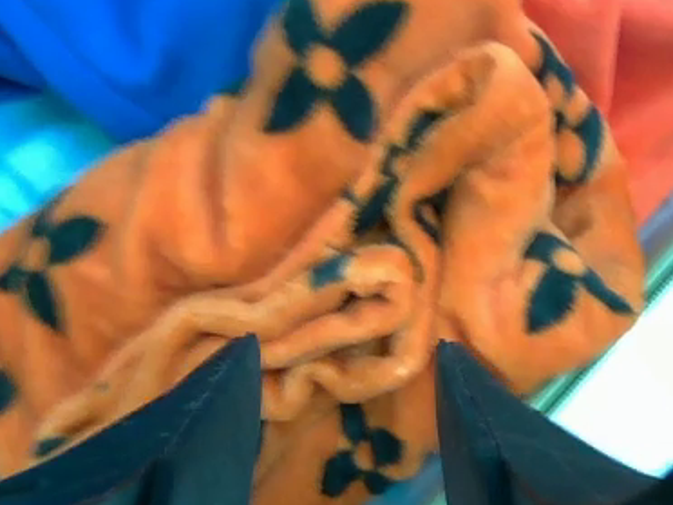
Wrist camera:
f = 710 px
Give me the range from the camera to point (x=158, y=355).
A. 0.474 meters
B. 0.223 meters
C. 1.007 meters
B
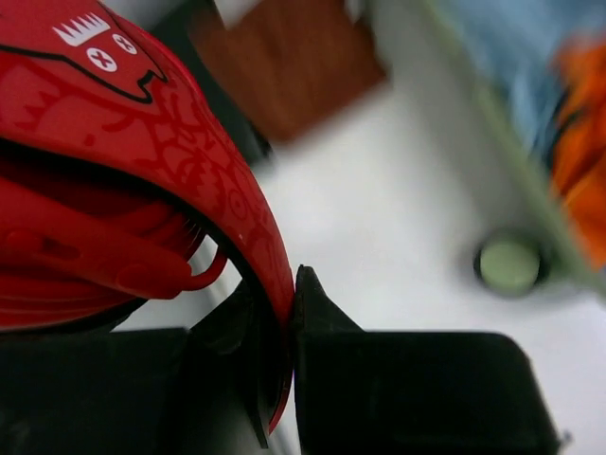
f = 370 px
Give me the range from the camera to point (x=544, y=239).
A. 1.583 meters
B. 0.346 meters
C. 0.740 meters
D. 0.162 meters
B
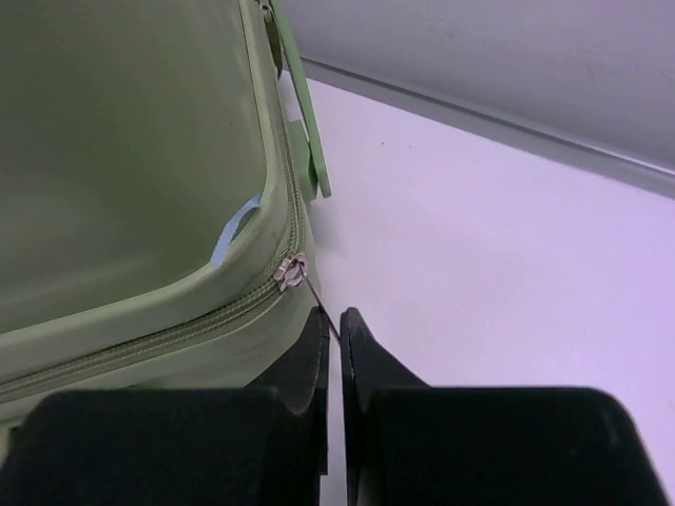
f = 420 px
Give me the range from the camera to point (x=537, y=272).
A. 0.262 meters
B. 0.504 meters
A
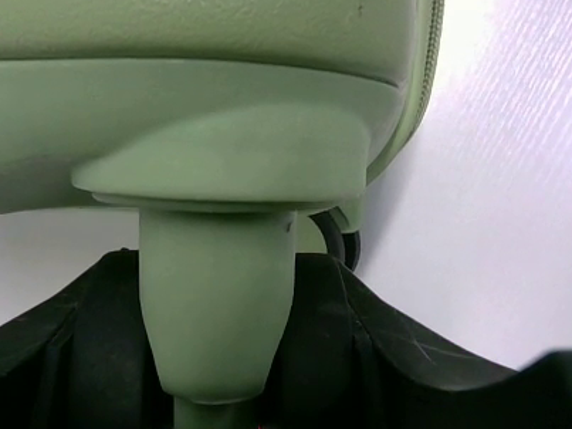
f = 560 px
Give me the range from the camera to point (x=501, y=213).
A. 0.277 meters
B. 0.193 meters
A
